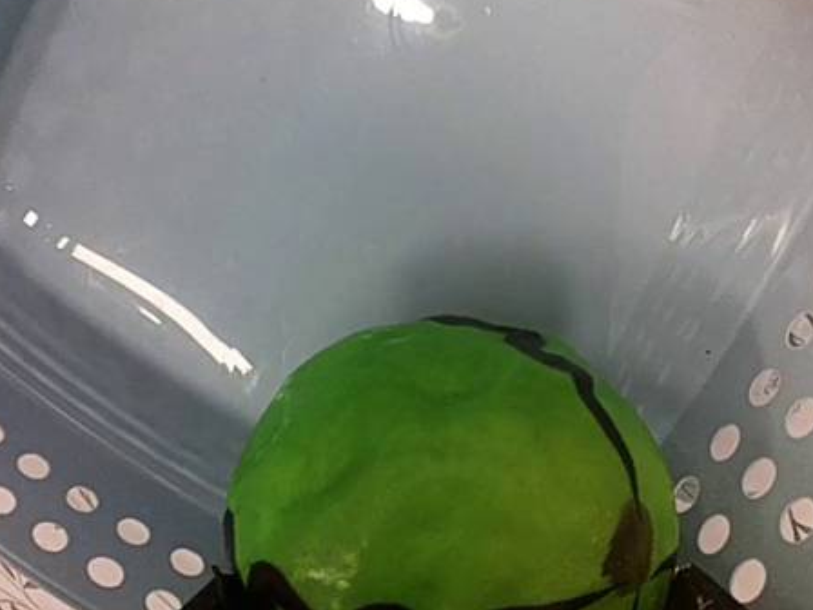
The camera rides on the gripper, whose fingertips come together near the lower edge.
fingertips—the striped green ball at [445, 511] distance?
33 mm
